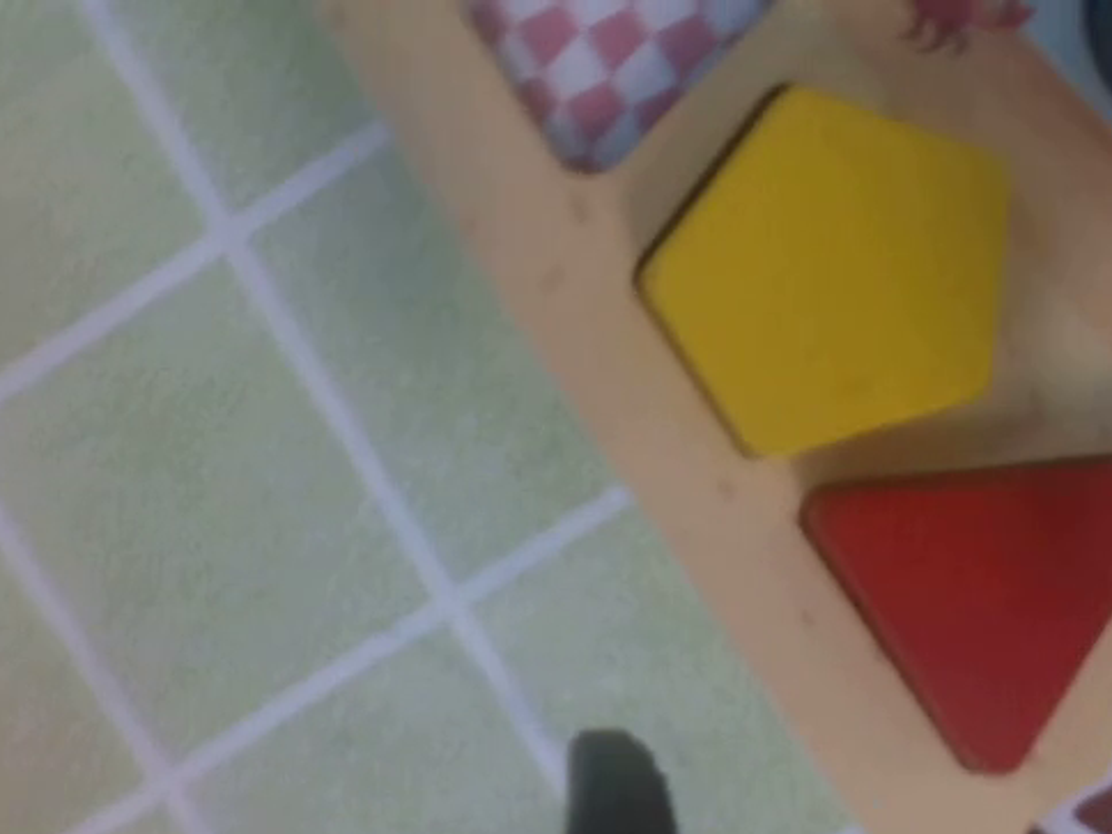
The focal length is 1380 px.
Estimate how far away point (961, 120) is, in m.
0.14
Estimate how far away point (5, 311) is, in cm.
15.5
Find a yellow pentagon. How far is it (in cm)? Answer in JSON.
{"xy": [835, 256], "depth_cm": 14.3}
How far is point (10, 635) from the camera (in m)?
0.16
